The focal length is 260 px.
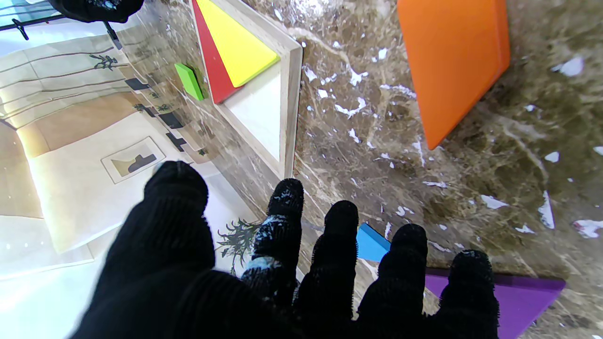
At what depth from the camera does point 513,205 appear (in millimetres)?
115

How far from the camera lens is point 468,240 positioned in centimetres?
14.3

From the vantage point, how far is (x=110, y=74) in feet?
2.569

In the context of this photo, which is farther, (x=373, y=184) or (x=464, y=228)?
(x=373, y=184)

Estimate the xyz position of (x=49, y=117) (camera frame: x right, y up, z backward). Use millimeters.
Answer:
(-647, 143, -640)

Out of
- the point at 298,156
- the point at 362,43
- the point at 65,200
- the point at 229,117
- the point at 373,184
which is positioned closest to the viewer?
the point at 362,43

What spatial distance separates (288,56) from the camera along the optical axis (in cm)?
17.0

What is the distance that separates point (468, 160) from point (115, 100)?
2.877 ft

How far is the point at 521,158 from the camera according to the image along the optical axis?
0.104 meters

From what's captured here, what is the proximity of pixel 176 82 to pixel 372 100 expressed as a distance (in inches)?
18.12

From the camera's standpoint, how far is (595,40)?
0.241 feet

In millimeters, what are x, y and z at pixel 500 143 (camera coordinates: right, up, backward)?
(82, 13, -107)

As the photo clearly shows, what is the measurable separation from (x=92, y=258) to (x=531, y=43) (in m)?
0.610

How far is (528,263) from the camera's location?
0.403 ft

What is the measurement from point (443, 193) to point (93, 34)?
123.8 centimetres

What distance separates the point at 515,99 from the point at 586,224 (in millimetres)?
56

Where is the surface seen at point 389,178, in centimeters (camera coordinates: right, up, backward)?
(5.5, -0.3, -16.7)

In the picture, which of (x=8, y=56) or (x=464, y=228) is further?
(x=8, y=56)

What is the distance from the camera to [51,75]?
735 millimetres

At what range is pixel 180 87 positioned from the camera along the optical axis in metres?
0.481

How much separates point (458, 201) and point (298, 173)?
0.156 meters

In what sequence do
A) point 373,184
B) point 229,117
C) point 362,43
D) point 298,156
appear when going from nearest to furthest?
point 362,43
point 373,184
point 298,156
point 229,117

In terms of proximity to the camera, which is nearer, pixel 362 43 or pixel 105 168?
pixel 362 43
